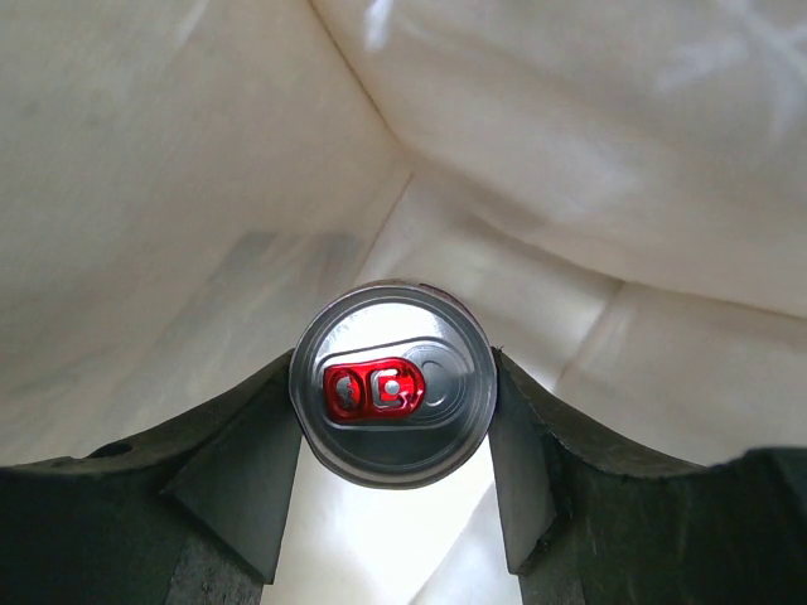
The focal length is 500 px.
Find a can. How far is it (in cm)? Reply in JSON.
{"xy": [394, 371], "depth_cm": 12.2}
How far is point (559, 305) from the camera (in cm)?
25.6
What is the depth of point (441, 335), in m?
0.12
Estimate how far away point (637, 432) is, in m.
0.17
